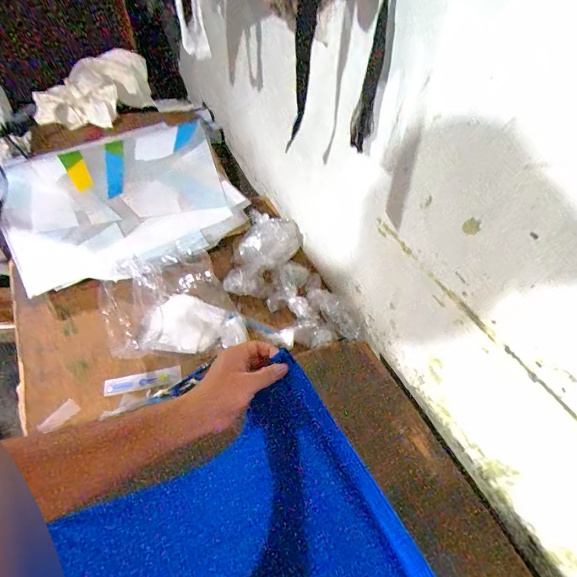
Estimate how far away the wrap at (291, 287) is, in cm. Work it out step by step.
Edges: (252, 211), (333, 340)
True size ≈ 31.4 cm
Apparent size = √((333 − 252)² + (340 − 211)²) = 152 px
Focal length ≈ 390 px
Distance = focal length × true size ÷ apparent size = 390 × 31.4 ÷ 152 = 80.6 cm
